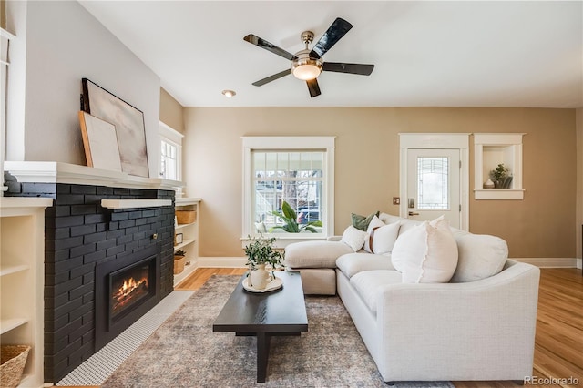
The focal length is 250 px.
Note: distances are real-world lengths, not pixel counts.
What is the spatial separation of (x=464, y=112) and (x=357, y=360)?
4139mm

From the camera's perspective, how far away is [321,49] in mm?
2061

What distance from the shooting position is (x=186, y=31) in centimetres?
224

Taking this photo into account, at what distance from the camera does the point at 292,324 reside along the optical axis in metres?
1.51

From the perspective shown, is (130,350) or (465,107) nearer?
(130,350)

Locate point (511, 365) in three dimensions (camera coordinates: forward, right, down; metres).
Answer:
(1.49, 1.30, 1.01)

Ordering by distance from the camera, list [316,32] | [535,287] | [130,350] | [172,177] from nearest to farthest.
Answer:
[535,287], [130,350], [316,32], [172,177]

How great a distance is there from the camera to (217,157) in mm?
4137

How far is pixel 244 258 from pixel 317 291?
5.37 ft

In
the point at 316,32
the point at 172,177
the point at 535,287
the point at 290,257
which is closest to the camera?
the point at 535,287

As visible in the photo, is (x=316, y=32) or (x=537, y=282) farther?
(x=316, y=32)

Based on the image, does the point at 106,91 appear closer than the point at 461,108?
Yes

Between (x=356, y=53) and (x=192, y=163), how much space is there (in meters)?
2.90

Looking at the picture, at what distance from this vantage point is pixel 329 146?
161 inches

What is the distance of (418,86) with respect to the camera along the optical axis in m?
3.34

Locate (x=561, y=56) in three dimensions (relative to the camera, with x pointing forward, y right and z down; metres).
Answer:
(2.60, 2.78, -1.42)

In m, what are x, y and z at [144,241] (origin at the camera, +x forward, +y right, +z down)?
(2.49, -1.44, 0.47)

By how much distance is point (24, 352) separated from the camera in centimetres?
138

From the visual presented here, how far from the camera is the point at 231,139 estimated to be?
4133mm

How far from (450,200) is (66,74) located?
487cm

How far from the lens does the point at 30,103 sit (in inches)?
62.6

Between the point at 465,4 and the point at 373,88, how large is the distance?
1520mm

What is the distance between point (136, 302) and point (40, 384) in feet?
2.93
